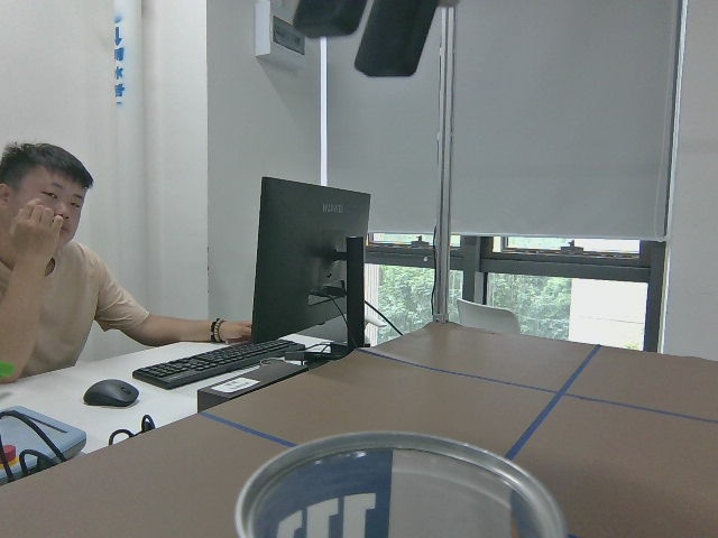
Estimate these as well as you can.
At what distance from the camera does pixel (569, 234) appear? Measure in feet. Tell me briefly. Pixel (569, 234) is at a depth of 7.7 ft.
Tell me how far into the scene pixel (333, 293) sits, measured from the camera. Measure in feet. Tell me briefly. From the viewpoint of this photo, pixel (333, 293) is 4.0 ft away.
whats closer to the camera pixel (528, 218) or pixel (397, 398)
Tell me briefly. Comparing pixel (528, 218) with pixel (397, 398), the nearer to the camera is pixel (397, 398).
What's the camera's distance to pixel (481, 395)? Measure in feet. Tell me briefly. Seen from the camera, pixel (481, 395) lies at a depth of 2.7 ft.
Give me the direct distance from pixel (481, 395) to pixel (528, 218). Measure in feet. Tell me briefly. Pixel (481, 395) and pixel (528, 218) sit about 5.9 ft from each other.
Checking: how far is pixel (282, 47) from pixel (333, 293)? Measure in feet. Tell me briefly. Measured point to point, pixel (282, 47) and pixel (333, 293) are 5.9 ft apart.
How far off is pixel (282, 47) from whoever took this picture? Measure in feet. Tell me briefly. From the viewpoint of this photo, pixel (282, 47) is 8.4 ft away.
